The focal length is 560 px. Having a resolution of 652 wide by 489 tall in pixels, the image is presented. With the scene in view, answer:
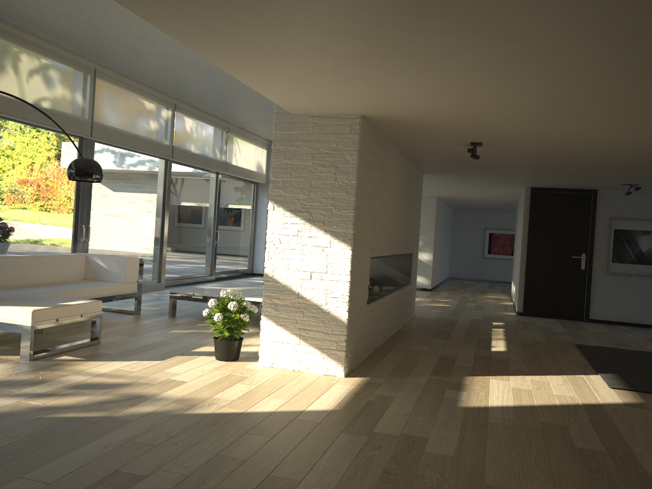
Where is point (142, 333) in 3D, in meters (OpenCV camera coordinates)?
(-1.74, 0.92, 5.34)

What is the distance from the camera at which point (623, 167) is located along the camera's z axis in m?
5.97

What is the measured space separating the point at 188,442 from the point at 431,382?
207cm

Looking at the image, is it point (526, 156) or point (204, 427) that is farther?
point (526, 156)

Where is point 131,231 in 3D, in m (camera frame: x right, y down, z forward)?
(-2.84, -0.08, 8.25)

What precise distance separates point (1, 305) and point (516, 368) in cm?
417

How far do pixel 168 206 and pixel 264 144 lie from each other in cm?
394

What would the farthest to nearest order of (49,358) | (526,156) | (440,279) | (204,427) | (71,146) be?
(440,279), (71,146), (526,156), (49,358), (204,427)

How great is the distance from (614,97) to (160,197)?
708 centimetres

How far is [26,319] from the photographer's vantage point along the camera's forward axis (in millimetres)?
4096

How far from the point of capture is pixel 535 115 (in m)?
3.85

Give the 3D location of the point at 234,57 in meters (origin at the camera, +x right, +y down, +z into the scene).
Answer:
(-0.48, -0.94, 2.97)

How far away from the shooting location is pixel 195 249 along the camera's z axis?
10204 mm

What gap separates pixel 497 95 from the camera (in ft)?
11.1

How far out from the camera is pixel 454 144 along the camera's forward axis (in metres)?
5.22

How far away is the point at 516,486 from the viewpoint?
8.19 ft

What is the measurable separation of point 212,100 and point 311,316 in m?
5.73

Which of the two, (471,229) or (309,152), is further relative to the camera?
(471,229)

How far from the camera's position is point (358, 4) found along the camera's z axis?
7.16ft

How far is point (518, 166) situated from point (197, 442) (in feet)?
16.1

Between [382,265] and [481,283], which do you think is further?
[481,283]

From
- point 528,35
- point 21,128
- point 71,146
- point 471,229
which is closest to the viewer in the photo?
point 528,35

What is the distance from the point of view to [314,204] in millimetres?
4273
